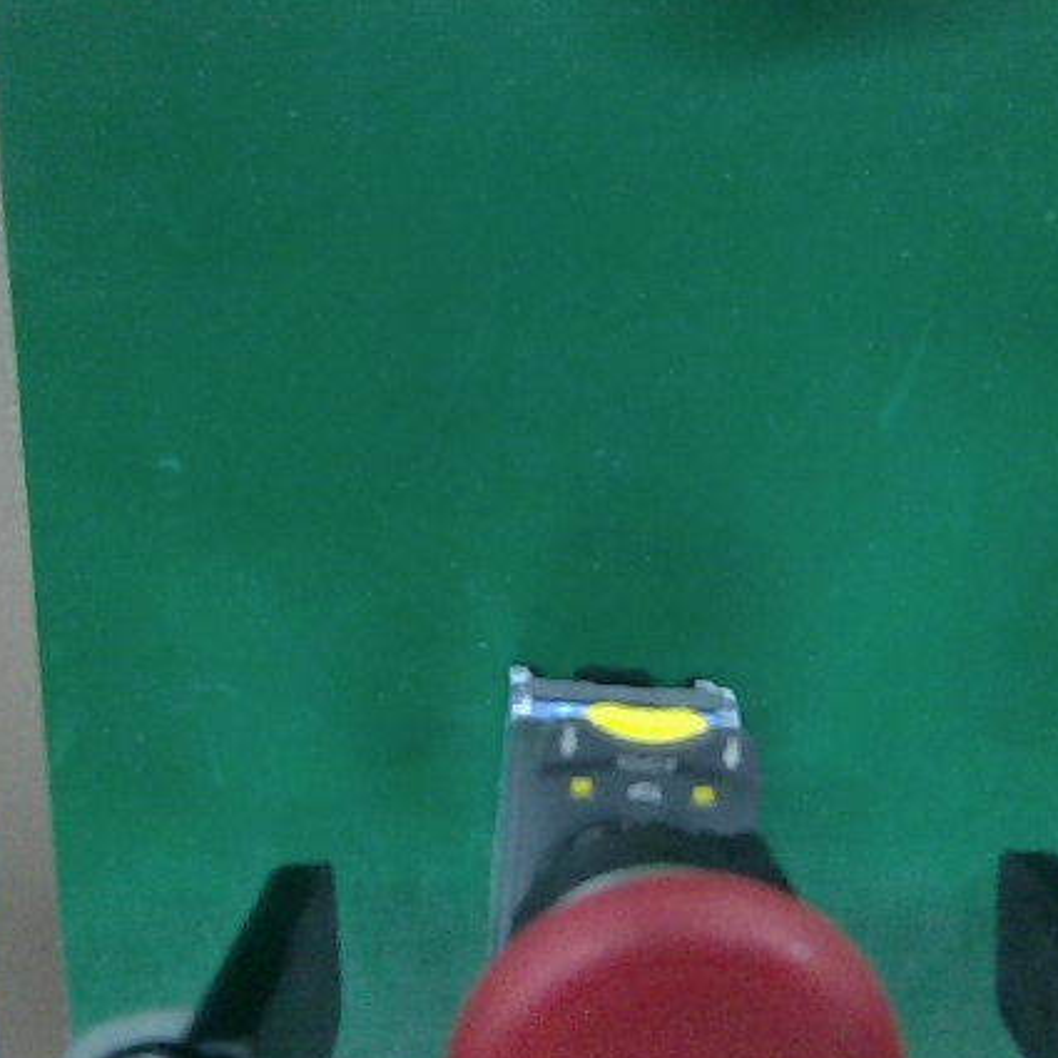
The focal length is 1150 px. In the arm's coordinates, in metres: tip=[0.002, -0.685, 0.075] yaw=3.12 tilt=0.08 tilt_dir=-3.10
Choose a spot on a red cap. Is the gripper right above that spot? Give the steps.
Red cap: at (665, 989)
Where the gripper would land: (662, 898)
Offset right in the picture: about -0.005 m
Offset up in the picture: about 0.009 m (measured in the arm's xy plane; from this camera angle, the point appears below the landing spot)
Picture right, in the arm's axes = (cos(yaw), sin(yaw)) = (cos(3.12), sin(3.12)) = (-1.000, 0.022)
Picture up, in the arm's axes = (-sin(yaw), cos(yaw)) = (-0.022, -1.000)
Move = offset right * picture right + offset up * picture up = -0.005 * (-1.000, 0.022) + 0.009 * (-0.022, -1.000) = (0.005, -0.009) m
Target = tip + move = (0.002, -0.685) + (0.005, -0.009) = (0.007, -0.694) m
Length of the move = sqrt(0.005^2 + (-0.009)^2) = 0.010 m
Lined up (within 0.02 m)? 0.010 < 0.02, so yes
